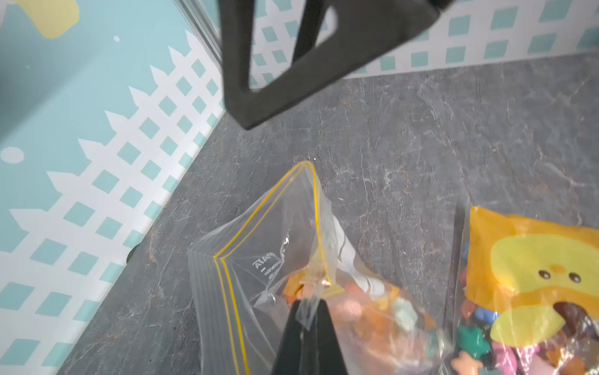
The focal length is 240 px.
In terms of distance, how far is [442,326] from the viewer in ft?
0.645

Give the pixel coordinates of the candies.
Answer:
(369,324)

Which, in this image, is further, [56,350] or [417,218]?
[56,350]

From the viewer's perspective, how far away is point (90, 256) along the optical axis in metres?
0.411

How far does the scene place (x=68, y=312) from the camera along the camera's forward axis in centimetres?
39.1

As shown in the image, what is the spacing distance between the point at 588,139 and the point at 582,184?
0.053 meters

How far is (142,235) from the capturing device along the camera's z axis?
463mm

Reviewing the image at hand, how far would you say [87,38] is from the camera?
0.406 m

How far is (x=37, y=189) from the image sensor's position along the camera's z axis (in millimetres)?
375

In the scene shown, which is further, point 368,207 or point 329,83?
point 368,207

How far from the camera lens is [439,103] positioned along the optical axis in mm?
290

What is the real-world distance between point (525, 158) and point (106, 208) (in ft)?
1.971

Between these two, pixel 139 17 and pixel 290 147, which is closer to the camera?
pixel 290 147

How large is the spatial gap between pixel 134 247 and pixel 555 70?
2.251 ft

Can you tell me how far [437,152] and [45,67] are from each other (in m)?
0.566

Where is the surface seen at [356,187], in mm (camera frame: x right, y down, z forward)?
(71, 0, 297)

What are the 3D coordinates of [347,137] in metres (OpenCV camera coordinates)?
(0.068, -0.065, 0.332)

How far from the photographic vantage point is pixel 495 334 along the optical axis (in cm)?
17.1
